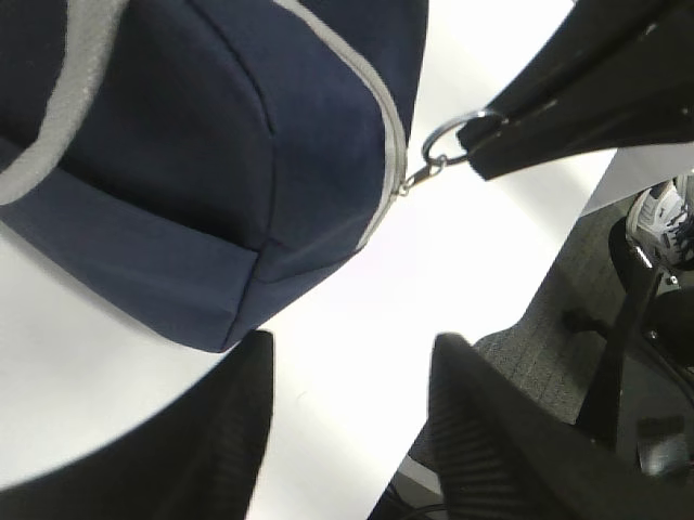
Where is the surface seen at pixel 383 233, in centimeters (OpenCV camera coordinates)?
(2.8, -0.7, 41.9)

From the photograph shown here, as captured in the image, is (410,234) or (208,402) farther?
(410,234)

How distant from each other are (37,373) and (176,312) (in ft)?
0.373

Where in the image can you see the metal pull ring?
(451, 135)

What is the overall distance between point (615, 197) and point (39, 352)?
772 millimetres

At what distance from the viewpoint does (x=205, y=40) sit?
0.432 ft

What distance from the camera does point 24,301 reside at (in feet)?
0.997

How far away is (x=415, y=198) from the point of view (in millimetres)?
444

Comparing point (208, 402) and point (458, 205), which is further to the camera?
point (458, 205)

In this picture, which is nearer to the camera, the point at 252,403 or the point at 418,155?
the point at 252,403

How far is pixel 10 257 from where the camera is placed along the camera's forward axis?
1.004ft

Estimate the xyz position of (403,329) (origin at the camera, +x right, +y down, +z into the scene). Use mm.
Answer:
(43, 67, 404)

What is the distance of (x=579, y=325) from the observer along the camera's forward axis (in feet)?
4.403

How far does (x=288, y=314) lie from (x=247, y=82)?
0.248 m

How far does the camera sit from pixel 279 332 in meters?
0.362

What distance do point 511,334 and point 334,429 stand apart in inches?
39.35

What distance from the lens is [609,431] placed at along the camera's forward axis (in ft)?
1.550

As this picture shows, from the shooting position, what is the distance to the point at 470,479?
9.1 centimetres
